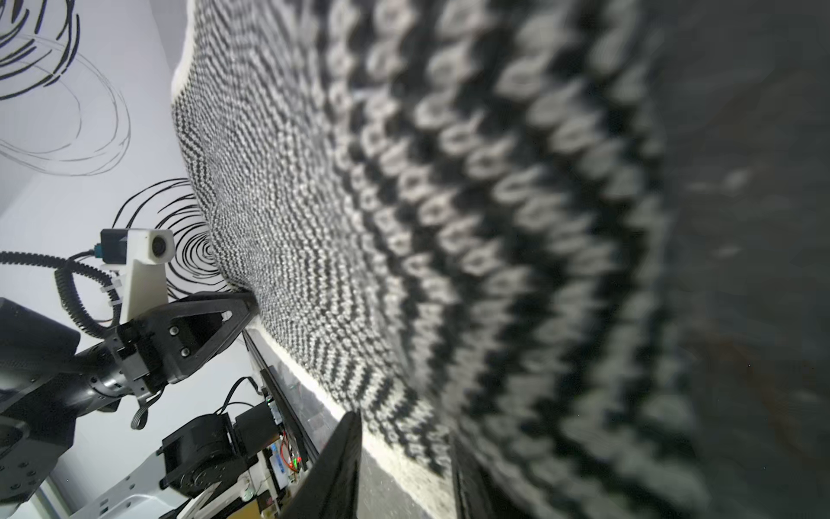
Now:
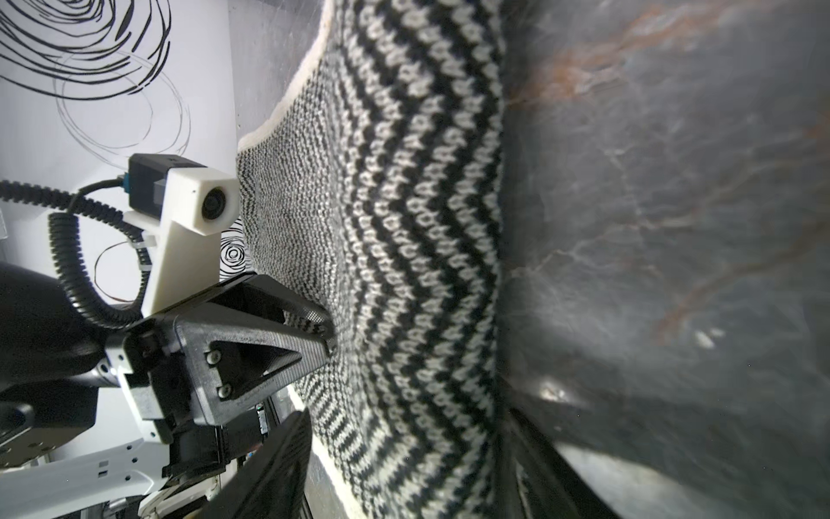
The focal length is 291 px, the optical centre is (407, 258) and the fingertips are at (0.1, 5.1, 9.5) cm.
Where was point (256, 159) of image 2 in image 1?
[193, 103]
